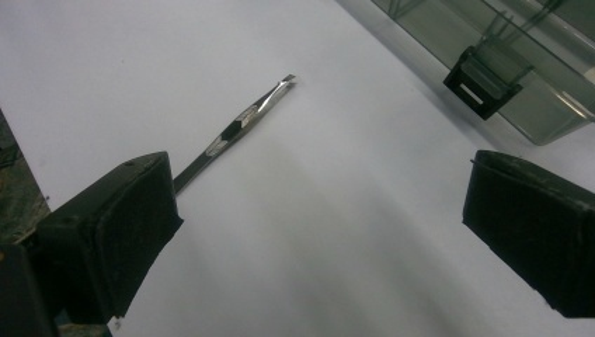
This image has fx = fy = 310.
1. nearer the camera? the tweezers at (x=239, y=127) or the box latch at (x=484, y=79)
box latch
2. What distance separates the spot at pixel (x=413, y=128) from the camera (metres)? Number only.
0.14
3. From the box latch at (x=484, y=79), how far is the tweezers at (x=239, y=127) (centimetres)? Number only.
11
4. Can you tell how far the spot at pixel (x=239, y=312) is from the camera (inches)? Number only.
5
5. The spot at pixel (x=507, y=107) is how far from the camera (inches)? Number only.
5
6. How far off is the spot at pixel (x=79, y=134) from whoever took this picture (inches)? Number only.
6
